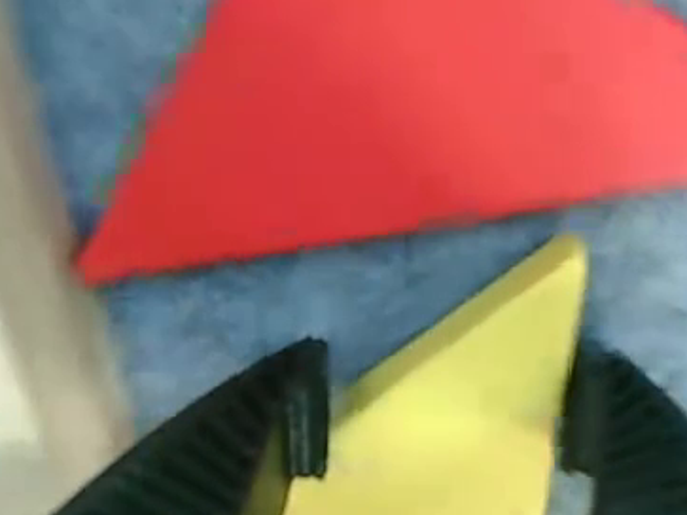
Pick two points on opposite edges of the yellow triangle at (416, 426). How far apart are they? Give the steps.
Actual span ≈ 3.2 cm
Opposite edges: (342, 400), (552, 476)
Span in the image = √((552 - 342)² + (476 - 400)²) = 223 px
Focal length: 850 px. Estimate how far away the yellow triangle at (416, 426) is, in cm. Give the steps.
Depth = focal length · actual span / span in the image = 850 · 3.2 / 223 = 12.2 cm
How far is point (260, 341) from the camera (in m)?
0.124
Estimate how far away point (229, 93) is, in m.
0.100
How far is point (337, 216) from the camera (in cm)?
10.5
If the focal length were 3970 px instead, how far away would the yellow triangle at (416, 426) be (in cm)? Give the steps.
Depth = focal length · actual span / span in the image = 3970 · 3.2 / 223 = 57.0 cm
